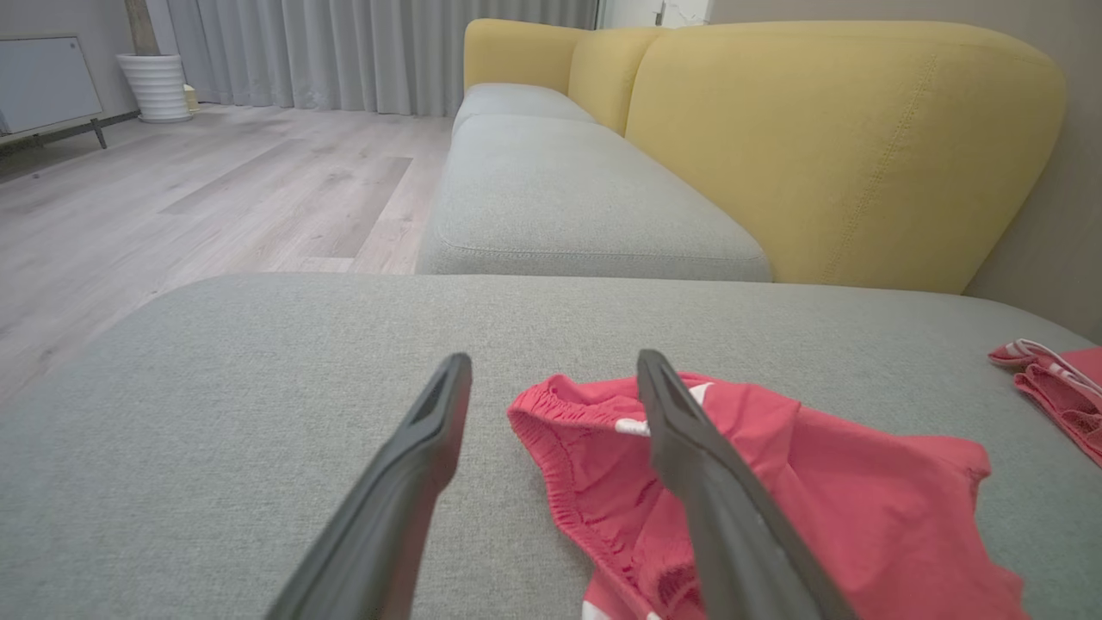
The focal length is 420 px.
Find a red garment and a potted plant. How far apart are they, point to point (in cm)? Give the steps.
Red garment: pixel (874, 489), depth ≈ 17.3 cm
Potted plant: pixel (151, 67), depth ≈ 232.2 cm
Offset in the image plane ≈ 296.5 cm
Depth offset = 232.2 − 17.3 = 214.9 cm
Distance = √(offset in the image plane² + depth offset²) = √(296.5² + 214.9²) = 366.2 cm
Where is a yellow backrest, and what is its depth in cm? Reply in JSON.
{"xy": [858, 132], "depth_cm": 57.3}
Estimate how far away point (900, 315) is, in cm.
44.2
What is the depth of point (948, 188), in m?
0.557
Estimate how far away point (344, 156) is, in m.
2.152
